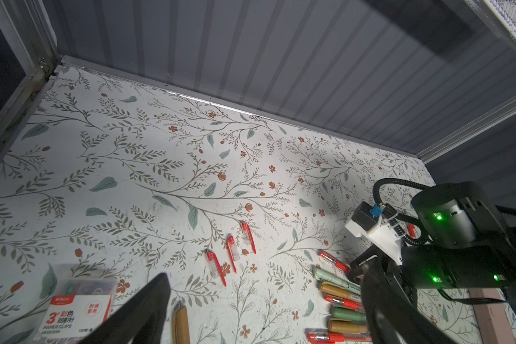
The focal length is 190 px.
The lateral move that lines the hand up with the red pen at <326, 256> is 4.7 inches to the right.
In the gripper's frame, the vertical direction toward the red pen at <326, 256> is down.
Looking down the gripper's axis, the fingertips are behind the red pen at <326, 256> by 7.9 inches.
